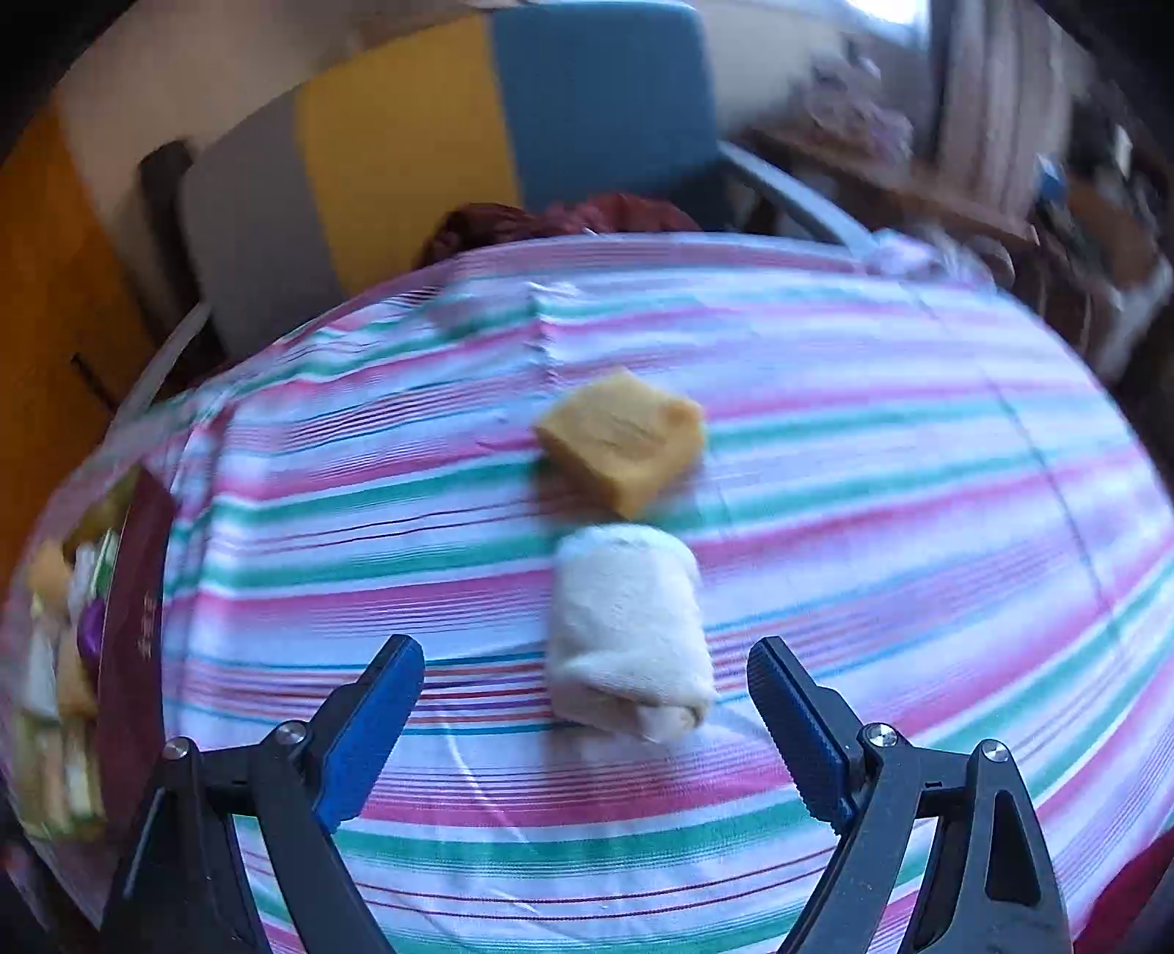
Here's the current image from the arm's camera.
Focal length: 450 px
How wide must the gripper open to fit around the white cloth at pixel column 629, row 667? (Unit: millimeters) 52
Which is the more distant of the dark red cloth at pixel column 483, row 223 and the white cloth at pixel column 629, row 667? dark red cloth
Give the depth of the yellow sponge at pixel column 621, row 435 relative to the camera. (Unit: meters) 0.199
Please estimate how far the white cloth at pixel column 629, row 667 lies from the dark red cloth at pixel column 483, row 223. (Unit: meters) 0.543
